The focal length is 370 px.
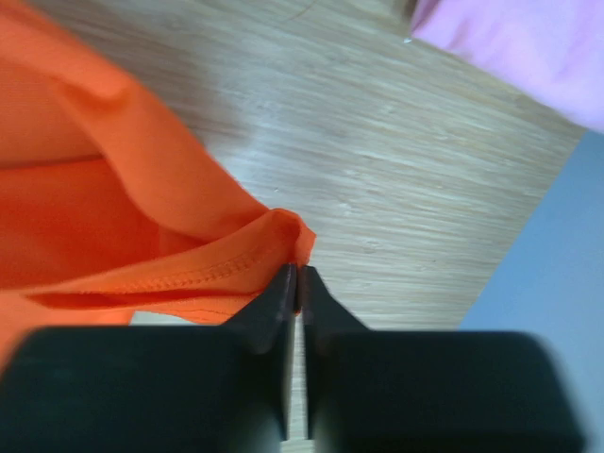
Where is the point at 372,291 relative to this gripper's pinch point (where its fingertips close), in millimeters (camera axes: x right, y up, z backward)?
(60, -36, -158)

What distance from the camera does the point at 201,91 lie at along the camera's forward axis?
18.8 cm

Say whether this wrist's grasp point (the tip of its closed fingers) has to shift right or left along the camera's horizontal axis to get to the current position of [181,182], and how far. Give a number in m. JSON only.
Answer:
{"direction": "left", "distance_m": 0.047}

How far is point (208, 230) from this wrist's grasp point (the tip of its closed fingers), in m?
0.04

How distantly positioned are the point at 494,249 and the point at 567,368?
11.4 centimetres

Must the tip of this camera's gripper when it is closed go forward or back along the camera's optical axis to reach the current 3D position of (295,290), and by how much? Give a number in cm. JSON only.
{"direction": "back", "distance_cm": 3.1}

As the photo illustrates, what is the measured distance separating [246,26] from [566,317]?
0.34 m

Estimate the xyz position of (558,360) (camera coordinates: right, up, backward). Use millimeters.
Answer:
(219, -115, -314)

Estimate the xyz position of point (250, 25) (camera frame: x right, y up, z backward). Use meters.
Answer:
(-0.026, 0.098, -0.179)

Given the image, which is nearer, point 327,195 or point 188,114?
point 188,114

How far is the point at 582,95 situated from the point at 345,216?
0.517ft

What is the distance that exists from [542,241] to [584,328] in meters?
0.08

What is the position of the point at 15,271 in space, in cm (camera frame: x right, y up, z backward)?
(-13.9, -2.2, -17.7)

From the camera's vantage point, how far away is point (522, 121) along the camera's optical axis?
0.26 m

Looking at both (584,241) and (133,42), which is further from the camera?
(584,241)

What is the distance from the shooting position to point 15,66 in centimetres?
15.8

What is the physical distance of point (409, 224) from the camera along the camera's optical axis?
0.28m

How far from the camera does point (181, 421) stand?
0.03 metres

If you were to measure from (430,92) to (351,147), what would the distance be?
60 mm

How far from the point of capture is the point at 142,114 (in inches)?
5.90

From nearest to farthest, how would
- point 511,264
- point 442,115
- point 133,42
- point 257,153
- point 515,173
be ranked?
point 133,42 → point 257,153 → point 442,115 → point 515,173 → point 511,264

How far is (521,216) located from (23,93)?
353mm

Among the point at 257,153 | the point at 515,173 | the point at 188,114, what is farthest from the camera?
the point at 515,173

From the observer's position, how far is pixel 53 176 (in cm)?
18.7

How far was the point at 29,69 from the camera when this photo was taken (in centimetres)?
15.9

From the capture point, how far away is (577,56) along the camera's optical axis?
20.0cm

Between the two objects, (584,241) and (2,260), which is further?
(584,241)
